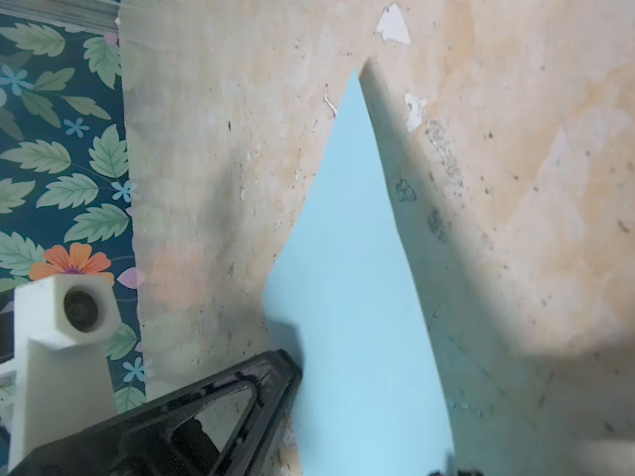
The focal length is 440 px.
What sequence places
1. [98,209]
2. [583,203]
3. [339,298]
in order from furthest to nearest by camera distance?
[98,209] > [339,298] > [583,203]

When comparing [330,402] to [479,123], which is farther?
[330,402]

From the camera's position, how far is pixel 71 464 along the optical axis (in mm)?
193

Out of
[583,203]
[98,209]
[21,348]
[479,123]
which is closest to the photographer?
[583,203]

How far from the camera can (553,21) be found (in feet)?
0.28

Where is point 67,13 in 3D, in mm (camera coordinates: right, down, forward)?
(-358, -317, 804)

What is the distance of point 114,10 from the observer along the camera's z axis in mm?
818

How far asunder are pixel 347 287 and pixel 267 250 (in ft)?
0.28

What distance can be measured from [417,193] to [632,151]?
0.07 m

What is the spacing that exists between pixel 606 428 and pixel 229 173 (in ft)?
0.85

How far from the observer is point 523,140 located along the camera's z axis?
93 mm

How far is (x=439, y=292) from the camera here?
0.395 ft

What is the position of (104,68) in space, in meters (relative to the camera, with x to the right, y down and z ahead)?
(-0.317, -0.250, 0.822)

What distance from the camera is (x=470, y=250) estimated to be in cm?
10.9

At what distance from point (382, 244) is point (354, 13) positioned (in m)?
0.08

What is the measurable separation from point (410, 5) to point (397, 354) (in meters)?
0.10

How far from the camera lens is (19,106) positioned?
77.3 cm

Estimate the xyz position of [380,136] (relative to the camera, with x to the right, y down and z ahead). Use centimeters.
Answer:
(2.2, -3.2, 14.5)

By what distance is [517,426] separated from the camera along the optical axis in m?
0.10

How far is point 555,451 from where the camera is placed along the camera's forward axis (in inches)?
3.43

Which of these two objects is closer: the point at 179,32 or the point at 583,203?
the point at 583,203

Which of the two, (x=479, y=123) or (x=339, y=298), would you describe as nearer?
(x=479, y=123)

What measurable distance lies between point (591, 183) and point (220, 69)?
0.27 m
